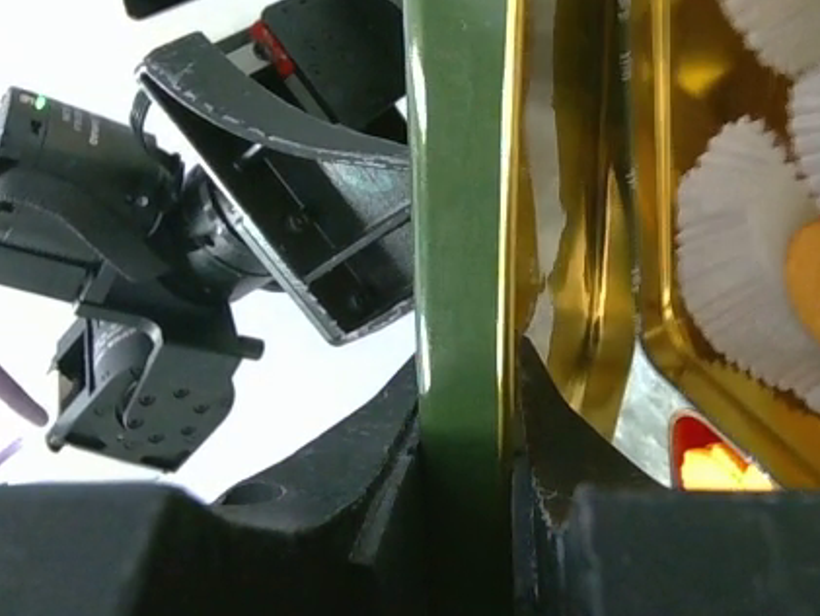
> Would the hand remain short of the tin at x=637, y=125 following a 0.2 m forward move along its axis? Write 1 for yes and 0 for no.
0
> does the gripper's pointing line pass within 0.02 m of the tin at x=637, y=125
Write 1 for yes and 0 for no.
0
